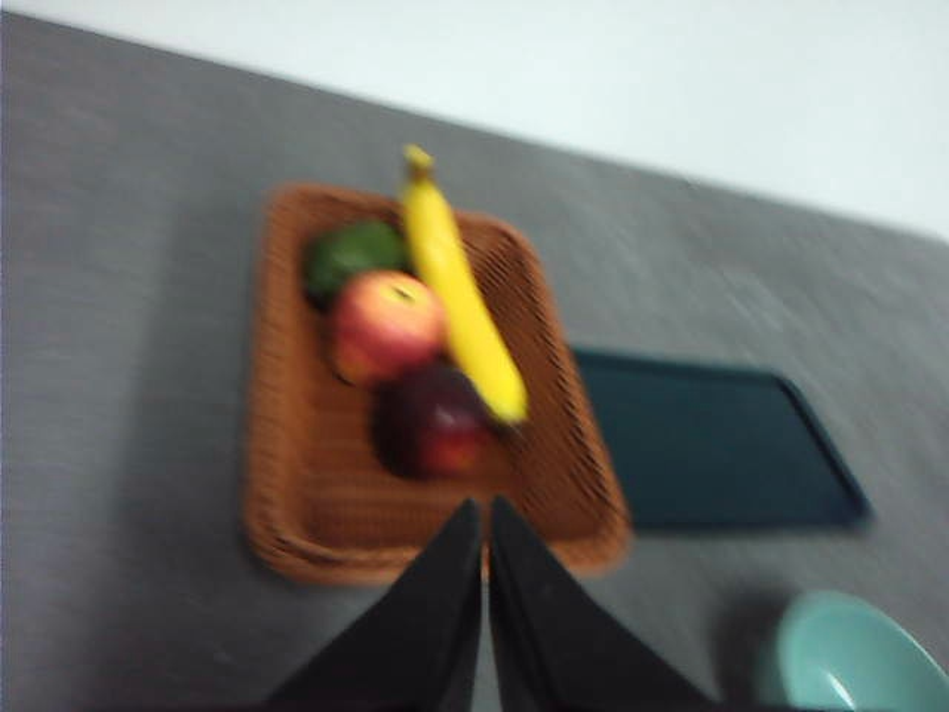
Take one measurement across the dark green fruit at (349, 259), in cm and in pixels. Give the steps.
Actual span ≈ 7.5 cm
Endpoints: (304, 282), (401, 234)
Apparent span = √((401 - 304)² + (282 - 234)²) = 108 px
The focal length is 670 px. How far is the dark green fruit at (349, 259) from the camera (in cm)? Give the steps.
Depth = focal length · actual span / apparent span = 670 · 7.5 / 108 = 46.5 cm
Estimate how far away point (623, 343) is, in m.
0.580
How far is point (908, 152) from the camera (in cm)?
93.4
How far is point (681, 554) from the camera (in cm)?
44.4
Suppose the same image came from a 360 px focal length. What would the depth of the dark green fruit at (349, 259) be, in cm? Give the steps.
Depth = focal length · actual span / apparent span = 360 · 7.5 / 108 = 25.0 cm
